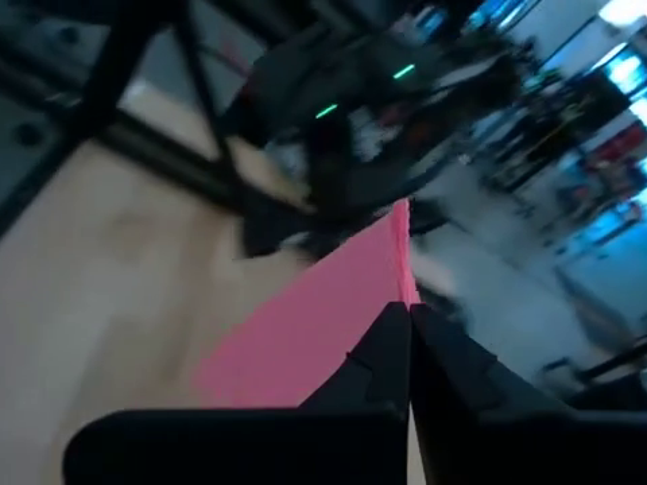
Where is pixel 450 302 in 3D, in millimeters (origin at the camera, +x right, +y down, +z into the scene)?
(278, 131, 928)

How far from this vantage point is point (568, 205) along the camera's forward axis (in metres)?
4.764

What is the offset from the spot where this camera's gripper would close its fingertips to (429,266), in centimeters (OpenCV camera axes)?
(22.2, 3.5, 87.2)

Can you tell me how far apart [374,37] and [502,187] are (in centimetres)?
490.4

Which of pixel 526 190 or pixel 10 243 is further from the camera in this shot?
pixel 526 190

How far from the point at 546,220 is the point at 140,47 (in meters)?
5.197

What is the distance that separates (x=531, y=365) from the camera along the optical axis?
9.496 ft

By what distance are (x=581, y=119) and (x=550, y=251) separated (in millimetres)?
1474

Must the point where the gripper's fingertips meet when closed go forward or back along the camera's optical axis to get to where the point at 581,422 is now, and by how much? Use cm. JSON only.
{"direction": "back", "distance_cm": 7.4}

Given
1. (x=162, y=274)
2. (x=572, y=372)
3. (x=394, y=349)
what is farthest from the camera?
(x=572, y=372)

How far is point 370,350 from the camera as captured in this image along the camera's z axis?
7.6 cm

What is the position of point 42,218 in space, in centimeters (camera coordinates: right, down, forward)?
(-30.4, -2.6, 50.1)

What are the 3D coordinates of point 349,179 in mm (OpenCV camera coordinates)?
(24, -54, 378)

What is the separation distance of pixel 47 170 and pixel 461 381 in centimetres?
59.6

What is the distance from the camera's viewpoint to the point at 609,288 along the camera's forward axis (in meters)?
4.347

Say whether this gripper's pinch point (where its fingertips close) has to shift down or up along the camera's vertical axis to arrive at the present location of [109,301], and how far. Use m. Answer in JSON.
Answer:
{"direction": "down", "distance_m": 0.044}

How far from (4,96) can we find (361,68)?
466mm

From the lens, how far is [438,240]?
123.31 inches

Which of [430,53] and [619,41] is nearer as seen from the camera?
[430,53]

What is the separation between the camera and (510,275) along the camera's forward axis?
361.9 centimetres

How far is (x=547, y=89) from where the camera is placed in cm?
449.9

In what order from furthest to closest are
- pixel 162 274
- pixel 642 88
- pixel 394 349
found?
pixel 642 88
pixel 162 274
pixel 394 349

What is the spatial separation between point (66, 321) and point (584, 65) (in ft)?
17.780

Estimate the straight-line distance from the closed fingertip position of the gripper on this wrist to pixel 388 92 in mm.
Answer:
320

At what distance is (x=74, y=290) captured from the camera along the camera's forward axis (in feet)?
1.562

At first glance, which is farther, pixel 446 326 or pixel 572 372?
pixel 572 372

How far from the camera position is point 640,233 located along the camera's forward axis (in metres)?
4.301
